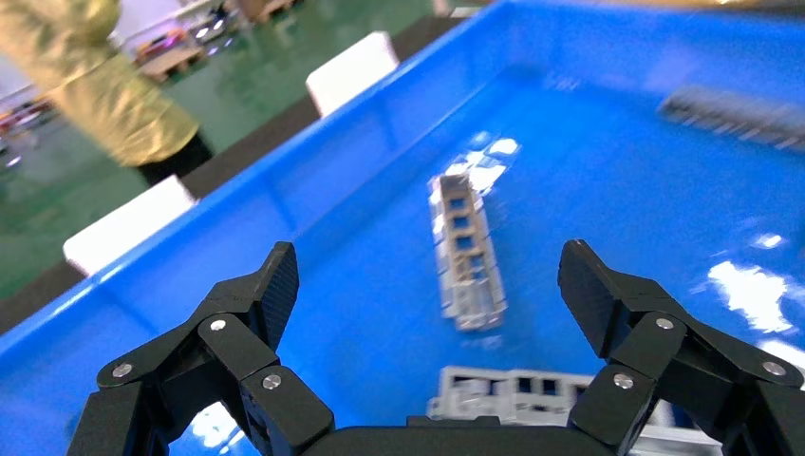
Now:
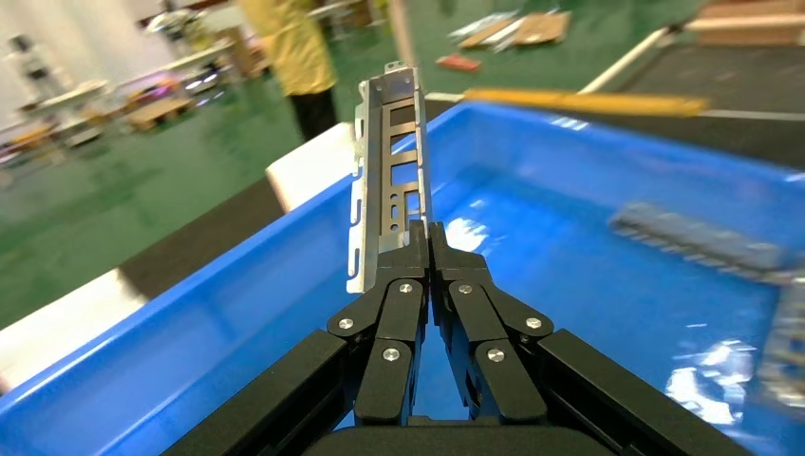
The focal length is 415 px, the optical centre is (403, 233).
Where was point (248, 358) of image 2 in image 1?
[306, 246]
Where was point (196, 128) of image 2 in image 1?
[209, 79]
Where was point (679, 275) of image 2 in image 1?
[731, 152]
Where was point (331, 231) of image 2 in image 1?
[376, 127]
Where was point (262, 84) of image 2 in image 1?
[272, 28]
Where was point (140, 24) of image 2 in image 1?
out of view
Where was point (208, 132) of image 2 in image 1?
[222, 82]
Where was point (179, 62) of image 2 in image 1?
[186, 8]
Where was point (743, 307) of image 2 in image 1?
[801, 175]
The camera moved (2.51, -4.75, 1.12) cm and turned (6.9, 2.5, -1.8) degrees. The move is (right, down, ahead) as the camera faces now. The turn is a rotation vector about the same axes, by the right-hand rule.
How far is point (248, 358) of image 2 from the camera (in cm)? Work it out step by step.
Match in image 1: (306, 246)
Lens distortion: small
With the camera's turn undone = (306, 246) rotated by (-6.9, -2.5, 1.8) degrees = (284, 293)
Disparity in y = 293 − 358 = -65 px
Pixels from centre = 293 − 233 = 60 px
Depth = (focal length × move down − pixels from centre × move ahead) ÷ disparity = (415 × (-4.75) − 60 × 1.12) ÷ (-65) = (-1971.25 − 67.2) ÷ (-65) = -2038.45 ÷ (-65) = 31.4 cm
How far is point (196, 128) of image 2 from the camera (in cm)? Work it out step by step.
Match in image 1: (209, 79)
Lens distortion: small
With the camera's turn undone = (209, 79) rotated by (-6.9, -2.5, 1.8) degrees = (198, 125)
Disparity in y = 125 − 128 = -3 px, too small to triangulate
Depth ≈ 449.5 cm
